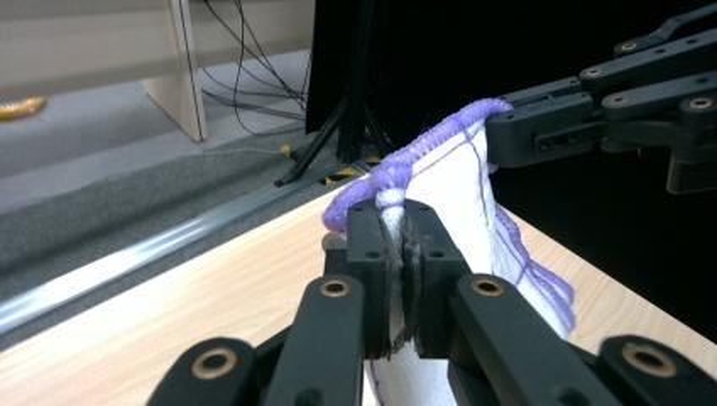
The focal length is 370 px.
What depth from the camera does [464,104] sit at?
3.991 feet

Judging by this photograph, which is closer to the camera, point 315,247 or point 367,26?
point 315,247

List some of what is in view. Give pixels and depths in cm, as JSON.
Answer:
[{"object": "hem", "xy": [384, 192], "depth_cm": 11.0}]

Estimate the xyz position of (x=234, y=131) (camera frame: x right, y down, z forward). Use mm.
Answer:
(-582, -338, 1714)

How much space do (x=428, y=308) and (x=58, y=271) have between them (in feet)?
4.421

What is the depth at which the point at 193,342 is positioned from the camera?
342 millimetres

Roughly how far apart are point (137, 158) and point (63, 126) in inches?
15.77

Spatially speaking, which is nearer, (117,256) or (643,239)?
(643,239)

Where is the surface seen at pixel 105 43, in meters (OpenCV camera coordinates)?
(-0.816, -0.517, 1.174)

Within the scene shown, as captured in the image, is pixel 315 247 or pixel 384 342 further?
pixel 315 247

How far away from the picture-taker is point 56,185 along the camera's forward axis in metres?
1.302

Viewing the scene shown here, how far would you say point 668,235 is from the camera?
0.916 meters

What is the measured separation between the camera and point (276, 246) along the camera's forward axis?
441mm

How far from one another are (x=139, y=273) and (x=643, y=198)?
1413 millimetres

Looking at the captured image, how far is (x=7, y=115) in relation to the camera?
59.63 inches

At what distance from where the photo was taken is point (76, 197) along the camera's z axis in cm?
127.5

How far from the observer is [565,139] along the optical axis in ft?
0.468

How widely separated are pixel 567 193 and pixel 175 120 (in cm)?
163.9
